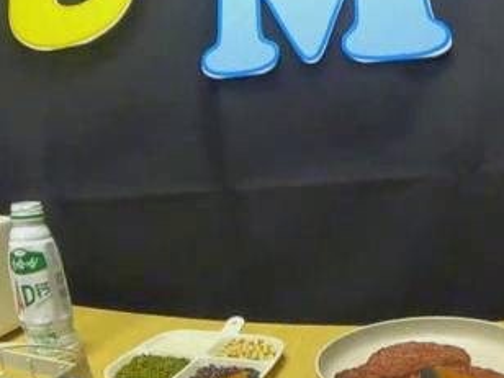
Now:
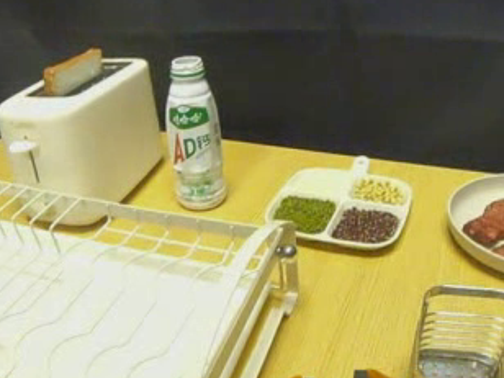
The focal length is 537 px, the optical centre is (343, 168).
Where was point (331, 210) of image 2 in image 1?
[182, 366]
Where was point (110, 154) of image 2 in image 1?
out of view
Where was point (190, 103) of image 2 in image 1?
[27, 247]
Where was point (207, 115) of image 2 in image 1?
[45, 261]
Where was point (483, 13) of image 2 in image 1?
[363, 146]
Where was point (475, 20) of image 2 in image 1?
[355, 154]
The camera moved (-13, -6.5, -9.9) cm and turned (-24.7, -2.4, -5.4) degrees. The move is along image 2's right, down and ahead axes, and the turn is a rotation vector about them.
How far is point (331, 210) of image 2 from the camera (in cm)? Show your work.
Same point in image 1: (182, 366)
Lens distortion: too large to triangulate
Estimated depth ≈ 61.4 cm
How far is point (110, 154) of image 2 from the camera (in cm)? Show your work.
Same point in image 1: out of view, so can't triangulate
Estimated depth ≈ 59.6 cm
